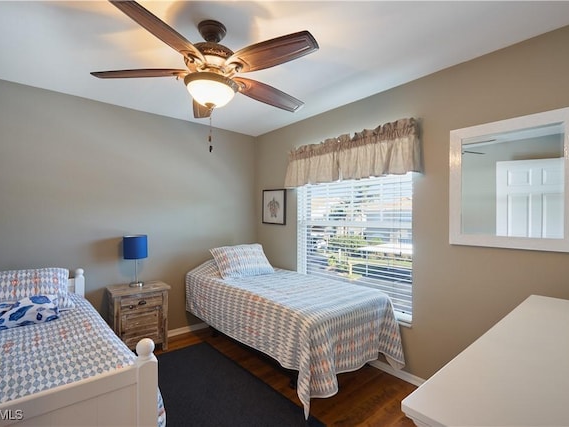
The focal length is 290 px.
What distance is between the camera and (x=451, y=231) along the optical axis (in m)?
2.16

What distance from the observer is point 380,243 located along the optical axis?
2.70 meters

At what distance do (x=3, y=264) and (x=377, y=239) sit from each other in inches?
128

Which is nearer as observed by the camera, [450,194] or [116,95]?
[450,194]

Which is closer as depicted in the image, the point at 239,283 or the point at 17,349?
the point at 17,349

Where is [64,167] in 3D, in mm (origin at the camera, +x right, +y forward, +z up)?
(-2065, 2595, 430)

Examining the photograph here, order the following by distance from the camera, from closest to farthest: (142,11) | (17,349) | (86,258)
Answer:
(142,11)
(17,349)
(86,258)

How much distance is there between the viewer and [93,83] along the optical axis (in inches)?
93.5

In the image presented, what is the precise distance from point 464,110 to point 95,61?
8.81ft

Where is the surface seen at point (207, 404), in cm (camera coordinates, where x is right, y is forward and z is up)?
(-55, 201, -136)

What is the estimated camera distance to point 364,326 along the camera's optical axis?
2250 millimetres

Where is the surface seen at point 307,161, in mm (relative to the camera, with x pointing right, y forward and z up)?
(252, 3231, 586)

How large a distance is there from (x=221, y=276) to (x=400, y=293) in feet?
5.75

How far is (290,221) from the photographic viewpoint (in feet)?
11.7

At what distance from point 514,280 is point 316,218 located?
6.08ft

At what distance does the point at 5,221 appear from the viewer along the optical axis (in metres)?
2.31

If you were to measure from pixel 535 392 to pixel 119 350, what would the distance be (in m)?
1.71

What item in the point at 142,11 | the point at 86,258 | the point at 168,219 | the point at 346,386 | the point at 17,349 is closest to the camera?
the point at 142,11

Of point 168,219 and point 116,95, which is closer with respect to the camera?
point 116,95

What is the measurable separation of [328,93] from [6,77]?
106 inches

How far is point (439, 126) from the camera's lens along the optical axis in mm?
2251

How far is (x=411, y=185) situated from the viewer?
8.05 feet

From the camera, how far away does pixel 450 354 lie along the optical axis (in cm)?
218
